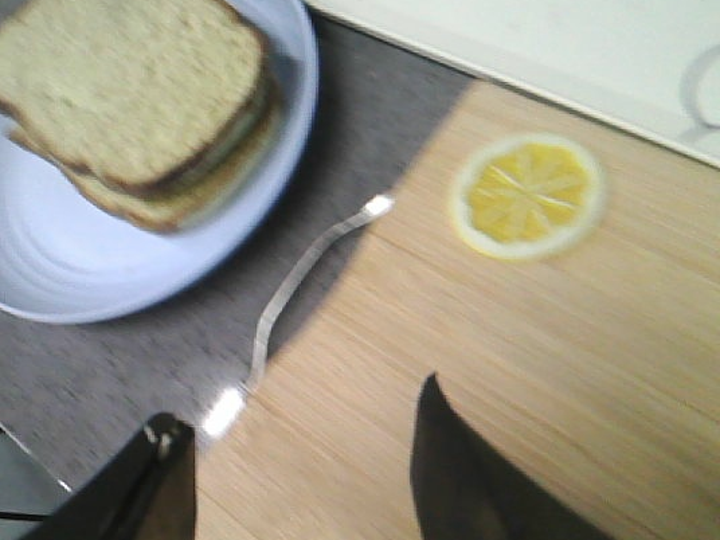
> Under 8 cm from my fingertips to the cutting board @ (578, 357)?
no
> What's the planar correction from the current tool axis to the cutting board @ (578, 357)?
10.6 cm right and 4.6 cm down
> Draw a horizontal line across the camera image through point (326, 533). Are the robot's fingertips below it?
no
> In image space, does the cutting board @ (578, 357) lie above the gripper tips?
yes
